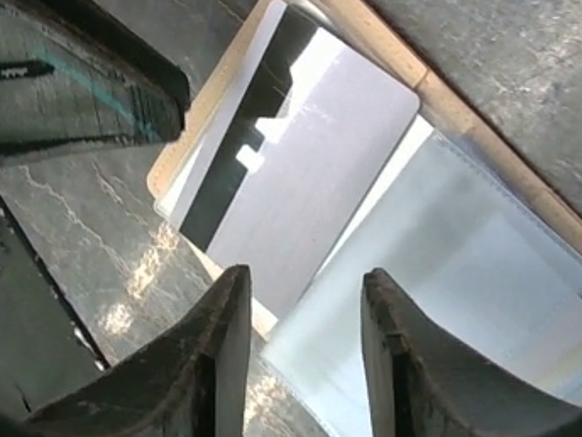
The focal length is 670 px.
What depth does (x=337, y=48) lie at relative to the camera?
18.9cm

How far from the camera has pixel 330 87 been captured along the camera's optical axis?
0.629 ft

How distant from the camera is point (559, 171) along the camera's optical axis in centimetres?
16.1

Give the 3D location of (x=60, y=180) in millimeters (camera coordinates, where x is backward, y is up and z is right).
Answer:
(-294, 17, -101)

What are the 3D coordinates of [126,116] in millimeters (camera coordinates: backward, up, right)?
(-174, 27, -43)

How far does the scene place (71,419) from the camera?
7.1 centimetres

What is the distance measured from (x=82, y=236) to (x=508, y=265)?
0.193 metres

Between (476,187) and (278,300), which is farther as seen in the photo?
(278,300)

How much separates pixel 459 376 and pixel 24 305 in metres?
0.282

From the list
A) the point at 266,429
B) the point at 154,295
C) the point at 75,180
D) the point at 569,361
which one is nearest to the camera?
the point at 569,361

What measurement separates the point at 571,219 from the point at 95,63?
0.404ft

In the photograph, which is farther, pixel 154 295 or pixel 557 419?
pixel 154 295

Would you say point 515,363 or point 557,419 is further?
point 515,363

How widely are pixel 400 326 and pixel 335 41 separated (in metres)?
0.108

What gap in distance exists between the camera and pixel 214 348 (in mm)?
98

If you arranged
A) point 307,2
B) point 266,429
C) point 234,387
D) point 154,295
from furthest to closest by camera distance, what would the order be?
point 154,295 > point 266,429 > point 307,2 > point 234,387

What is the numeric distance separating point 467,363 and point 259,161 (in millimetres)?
127

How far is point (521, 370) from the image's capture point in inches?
6.51

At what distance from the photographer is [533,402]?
0.245 ft

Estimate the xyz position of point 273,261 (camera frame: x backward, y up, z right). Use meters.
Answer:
(-0.211, -0.014, -0.005)

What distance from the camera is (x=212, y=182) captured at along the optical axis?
0.217m

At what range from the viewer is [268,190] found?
207 mm

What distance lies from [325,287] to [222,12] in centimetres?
9.8
